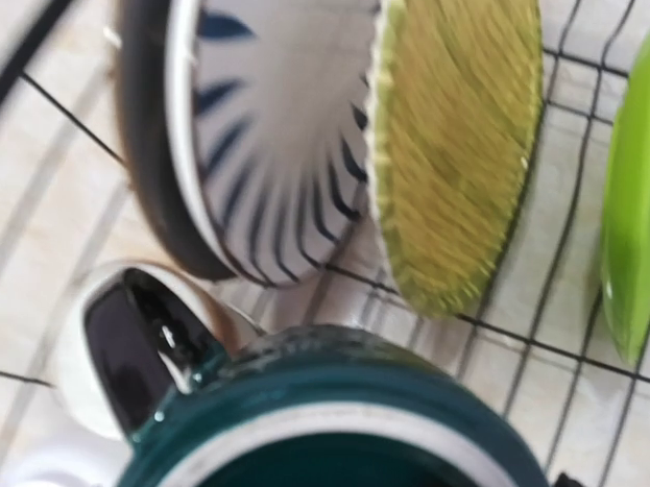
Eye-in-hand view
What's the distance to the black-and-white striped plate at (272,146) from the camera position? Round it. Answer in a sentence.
The depth is 21 cm.
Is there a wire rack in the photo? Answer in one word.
Yes
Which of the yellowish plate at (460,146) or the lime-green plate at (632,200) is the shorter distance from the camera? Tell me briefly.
the lime-green plate
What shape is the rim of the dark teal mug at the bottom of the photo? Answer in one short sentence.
The rim is round, seen as a curved arc.
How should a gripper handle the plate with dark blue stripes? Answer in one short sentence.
Grip it gently by its rim and lift it straight out without knocking the dishes beside it.
